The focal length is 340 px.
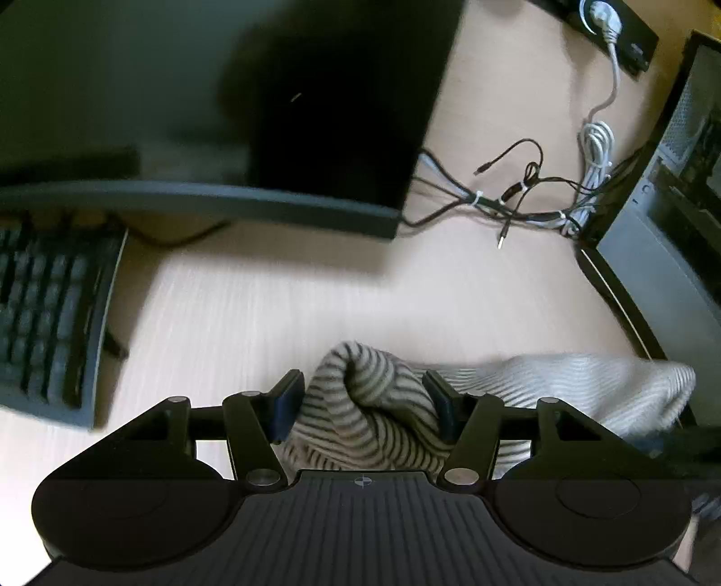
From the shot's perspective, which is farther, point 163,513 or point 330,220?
point 330,220

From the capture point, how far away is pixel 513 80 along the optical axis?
30.1 centimetres

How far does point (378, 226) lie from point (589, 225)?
1.387 feet

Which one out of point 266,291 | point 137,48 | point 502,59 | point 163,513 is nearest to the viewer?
point 163,513

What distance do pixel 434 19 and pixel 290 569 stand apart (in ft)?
0.60

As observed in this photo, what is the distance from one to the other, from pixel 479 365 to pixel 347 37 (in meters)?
0.24

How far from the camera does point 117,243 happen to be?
0.597 feet

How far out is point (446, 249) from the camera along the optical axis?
34.9 cm

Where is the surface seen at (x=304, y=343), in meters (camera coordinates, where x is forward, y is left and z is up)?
(0.228, 0.037, -0.031)

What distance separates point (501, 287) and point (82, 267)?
362 mm

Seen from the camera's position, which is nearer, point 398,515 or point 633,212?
point 398,515

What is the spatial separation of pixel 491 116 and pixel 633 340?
1.105 feet

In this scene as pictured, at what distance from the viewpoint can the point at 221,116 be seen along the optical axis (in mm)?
130

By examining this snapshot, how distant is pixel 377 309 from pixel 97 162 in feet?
0.72

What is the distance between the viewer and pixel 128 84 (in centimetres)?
10.8

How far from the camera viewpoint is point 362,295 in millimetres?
272

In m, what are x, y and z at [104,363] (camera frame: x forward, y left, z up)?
(0.172, 0.165, -0.042)

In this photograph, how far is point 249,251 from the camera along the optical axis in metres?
0.27

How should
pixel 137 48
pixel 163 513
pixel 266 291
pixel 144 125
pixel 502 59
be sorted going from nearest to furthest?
pixel 163 513
pixel 137 48
pixel 144 125
pixel 266 291
pixel 502 59

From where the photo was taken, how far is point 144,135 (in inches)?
5.02

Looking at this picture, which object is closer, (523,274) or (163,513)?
(163,513)

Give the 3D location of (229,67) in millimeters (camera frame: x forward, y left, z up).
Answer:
(115, 57, 101)

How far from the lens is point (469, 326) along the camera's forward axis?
278 mm
